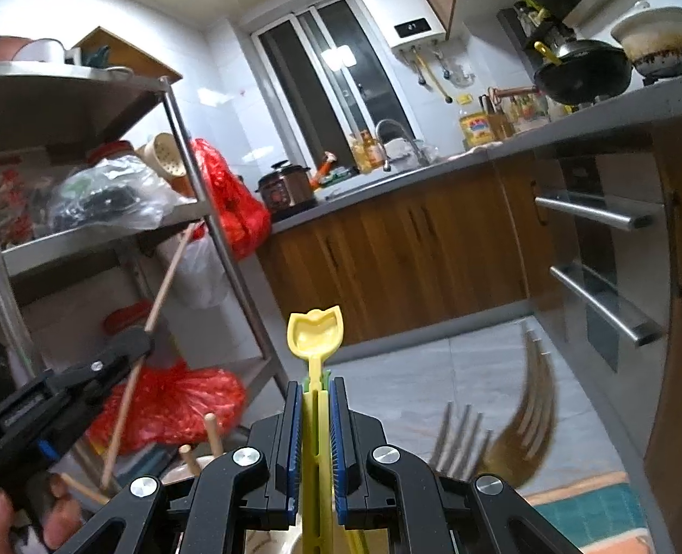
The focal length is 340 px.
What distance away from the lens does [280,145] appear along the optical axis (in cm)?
187.7

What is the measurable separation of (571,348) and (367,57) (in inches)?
79.06

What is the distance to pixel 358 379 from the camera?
4.879ft

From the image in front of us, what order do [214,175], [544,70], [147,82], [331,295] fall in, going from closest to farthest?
[147,82], [544,70], [214,175], [331,295]

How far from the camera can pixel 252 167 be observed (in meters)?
1.866

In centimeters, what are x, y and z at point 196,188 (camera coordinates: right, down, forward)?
(-34.6, -22.1, 74.2)

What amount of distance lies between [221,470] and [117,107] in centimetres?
94.7

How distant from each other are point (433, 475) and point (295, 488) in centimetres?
3.4

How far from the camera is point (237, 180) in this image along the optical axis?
1397 millimetres

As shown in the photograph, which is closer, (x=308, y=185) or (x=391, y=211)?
(x=391, y=211)

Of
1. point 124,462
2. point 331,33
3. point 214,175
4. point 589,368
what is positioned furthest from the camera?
point 331,33

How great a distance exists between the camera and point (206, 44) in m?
1.739

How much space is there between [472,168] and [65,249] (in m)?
1.407

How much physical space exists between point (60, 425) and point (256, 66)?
232.1 centimetres

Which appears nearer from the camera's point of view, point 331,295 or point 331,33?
point 331,295

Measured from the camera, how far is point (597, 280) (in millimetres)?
621

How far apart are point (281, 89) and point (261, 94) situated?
28.3 cm

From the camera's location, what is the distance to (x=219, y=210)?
130.7 cm

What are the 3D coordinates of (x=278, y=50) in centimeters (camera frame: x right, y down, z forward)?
(-40.4, -161.4, 194.8)

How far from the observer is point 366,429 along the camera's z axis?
8.8 cm

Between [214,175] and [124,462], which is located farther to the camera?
[214,175]

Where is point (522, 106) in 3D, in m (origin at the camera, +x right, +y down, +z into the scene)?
(0.903, -0.863, 1.329)

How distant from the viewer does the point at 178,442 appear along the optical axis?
0.478 metres
